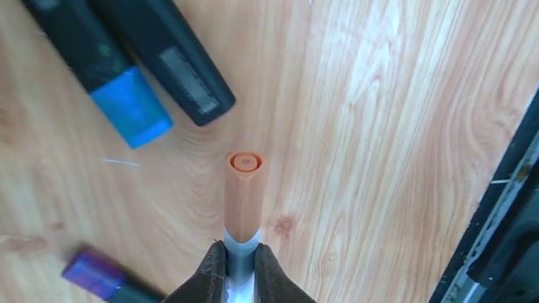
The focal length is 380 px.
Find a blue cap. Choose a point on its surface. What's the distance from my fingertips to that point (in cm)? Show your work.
Where the fingertips would meet: pixel (241, 251), depth ≈ 14.9 cm
Blue cap: pixel (125, 98), depth ≈ 17.1 cm
Ahead = object depth - fingertip depth = 17.1 - 14.9 = 2.2 cm
Right of the fingertips ≈ -5.3 cm
Down from the fingertips ≈ -6.7 cm
Distance = √(ahead² + right² + down²) = √(2.2² + (-5.3)² + (-6.7)²) = 8.8 cm
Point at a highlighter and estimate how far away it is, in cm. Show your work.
Position in the image: (94, 56)
Edges: (75, 74), (118, 43)
Apparent span = √((118 - 75)² + (74 - 43)²) = 53 px
Physical span ≈ 2.4 cm
Depth = focal length × physical span / apparent span = 380 × 2.4 / 53 = 17.2 cm
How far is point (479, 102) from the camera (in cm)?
18.9
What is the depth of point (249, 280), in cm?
14.2
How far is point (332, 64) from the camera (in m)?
0.178
